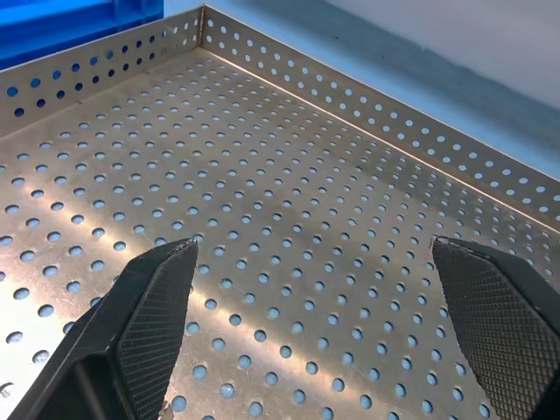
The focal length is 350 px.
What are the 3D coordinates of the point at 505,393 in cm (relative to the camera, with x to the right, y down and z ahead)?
(4.6, 3.7, 6.8)

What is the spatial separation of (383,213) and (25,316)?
0.252 meters

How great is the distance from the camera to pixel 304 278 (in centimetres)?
22.7

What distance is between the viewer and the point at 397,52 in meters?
0.520

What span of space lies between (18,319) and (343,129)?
1.003ft

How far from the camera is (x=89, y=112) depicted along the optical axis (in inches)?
10.73

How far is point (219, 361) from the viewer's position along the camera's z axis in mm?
179

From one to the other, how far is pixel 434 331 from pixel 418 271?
46 millimetres

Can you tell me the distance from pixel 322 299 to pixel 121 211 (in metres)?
0.142

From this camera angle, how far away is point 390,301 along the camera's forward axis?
23.5cm

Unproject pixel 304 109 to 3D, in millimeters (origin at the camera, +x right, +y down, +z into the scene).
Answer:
(31, -103, 356)

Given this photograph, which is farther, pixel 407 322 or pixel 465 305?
pixel 407 322

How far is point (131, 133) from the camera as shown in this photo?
0.895 ft

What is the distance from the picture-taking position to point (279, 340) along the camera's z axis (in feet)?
0.642

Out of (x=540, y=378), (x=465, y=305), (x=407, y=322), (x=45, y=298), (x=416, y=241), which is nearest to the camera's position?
(x=540, y=378)

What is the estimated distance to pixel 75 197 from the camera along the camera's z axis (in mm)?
221

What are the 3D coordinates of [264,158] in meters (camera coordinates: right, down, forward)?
(-0.008, -0.042, 0.292)

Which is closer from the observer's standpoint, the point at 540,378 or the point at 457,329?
the point at 540,378

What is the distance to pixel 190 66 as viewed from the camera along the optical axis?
1.155 feet

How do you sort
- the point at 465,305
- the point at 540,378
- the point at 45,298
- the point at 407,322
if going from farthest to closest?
the point at 407,322 → the point at 45,298 → the point at 465,305 → the point at 540,378

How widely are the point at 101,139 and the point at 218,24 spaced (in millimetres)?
187

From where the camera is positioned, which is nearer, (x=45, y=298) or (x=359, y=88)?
(x=45, y=298)

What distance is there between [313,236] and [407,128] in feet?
0.562
